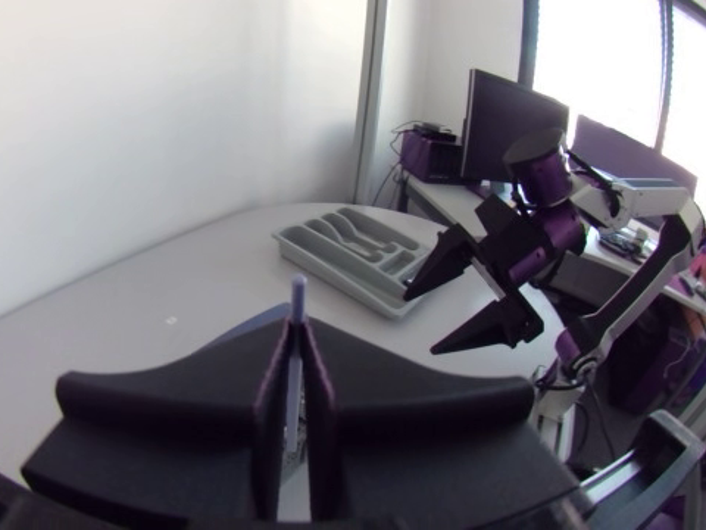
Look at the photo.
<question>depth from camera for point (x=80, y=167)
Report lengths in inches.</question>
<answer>The depth is 19.5 in.</answer>
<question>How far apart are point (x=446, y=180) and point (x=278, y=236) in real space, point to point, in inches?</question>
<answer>Approximately 40.4 in.</answer>
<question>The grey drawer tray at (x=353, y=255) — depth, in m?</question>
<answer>Depth: 0.745 m.</answer>
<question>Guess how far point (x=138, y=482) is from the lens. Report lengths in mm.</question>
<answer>Maybe 27 mm.</answer>
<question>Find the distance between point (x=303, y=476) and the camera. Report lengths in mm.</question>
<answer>360 mm.</answer>
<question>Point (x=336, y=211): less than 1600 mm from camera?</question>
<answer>Yes</answer>
